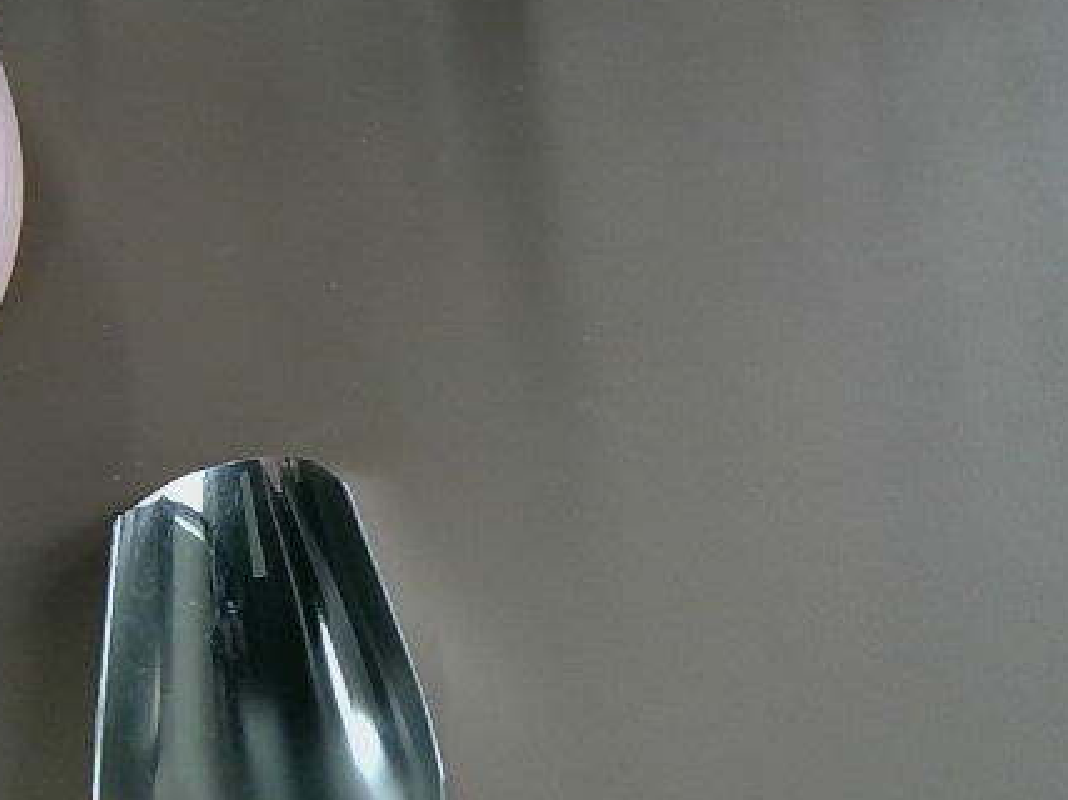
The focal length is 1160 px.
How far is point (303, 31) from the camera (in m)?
0.36
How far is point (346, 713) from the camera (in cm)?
32.6
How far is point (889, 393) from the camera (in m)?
0.35
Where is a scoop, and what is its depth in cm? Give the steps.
Pixel: (268, 781)
Edges: (96, 750), (436, 750)
Span in pixels = 436 − 96 = 340 px
True span ≈ 9.5 cm
Depth = focal length × true span ÷ span in pixels = 1160 × 9.5 ÷ 340 = 32.4 cm
